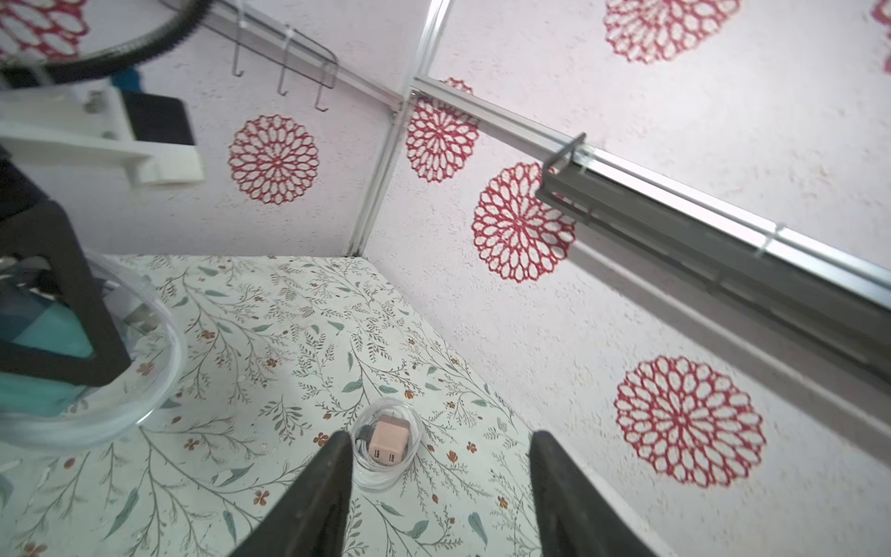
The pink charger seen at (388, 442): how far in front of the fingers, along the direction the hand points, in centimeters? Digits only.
18.5
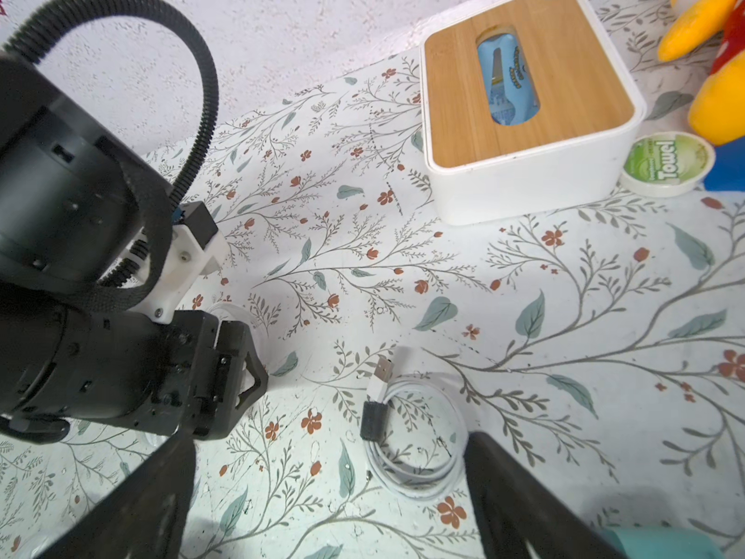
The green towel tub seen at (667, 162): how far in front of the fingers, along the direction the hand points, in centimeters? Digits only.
15.6
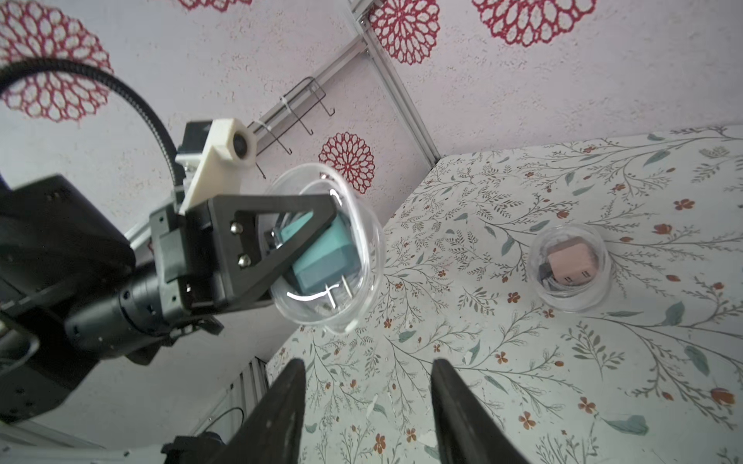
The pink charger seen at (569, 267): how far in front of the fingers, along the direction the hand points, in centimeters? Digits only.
19.6
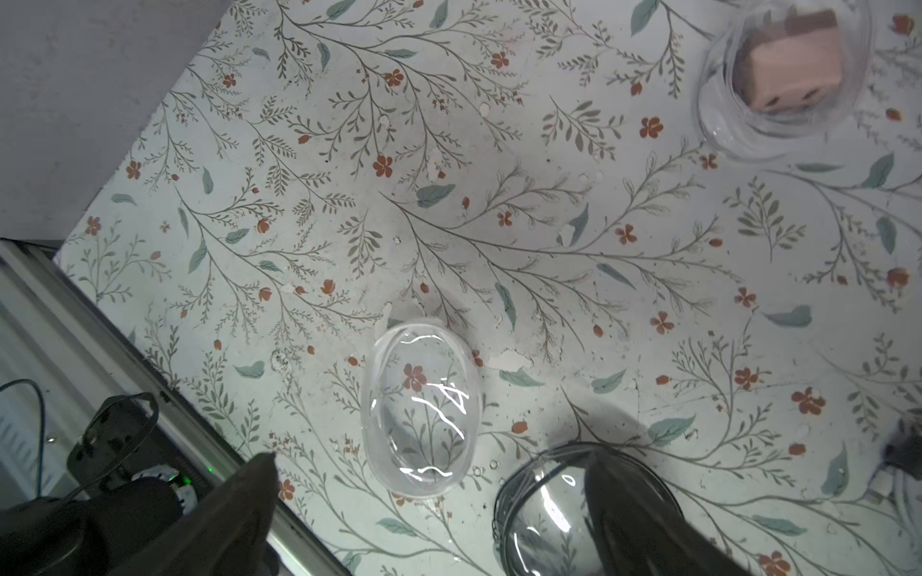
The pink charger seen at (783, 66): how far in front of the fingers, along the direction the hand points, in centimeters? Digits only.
17.6
